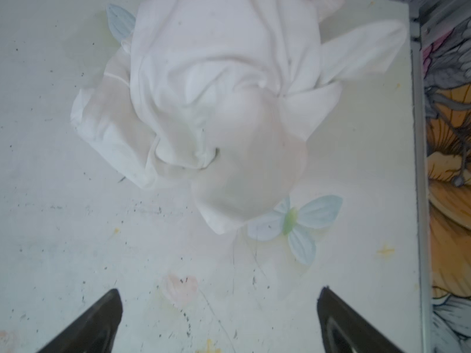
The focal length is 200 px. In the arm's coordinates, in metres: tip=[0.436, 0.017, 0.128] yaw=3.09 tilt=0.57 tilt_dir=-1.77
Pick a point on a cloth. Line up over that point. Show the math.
Cloth: at (217, 107)
Spot straight below the gripper: (206, 247)
Gap right in the picture ≈ 0.005 m
Gap up in the picture ≈ 0.111 m
Picture right, in the arm's axes = (cos(yaw), sin(yaw)) = (cos(3.09), sin(3.09)) = (-0.999, 0.052)
Picture up, in the arm's axes = (-sin(yaw), cos(yaw)) = (-0.052, -0.999)
Move = gap right × picture right + gap up × picture up = 0.005 × (-0.999, 0.052) + 0.111 × (-0.052, -0.999) = (-0.011, -0.111) m
Goal = tip + move = (0.436, 0.017) + (-0.011, -0.111) = (0.425, -0.094) m
Length of the move = √((-0.011)² + (-0.111)²) = 0.112 m
Lined up already (within 0.02 m)? 0.112 ≥ 0.02, so no
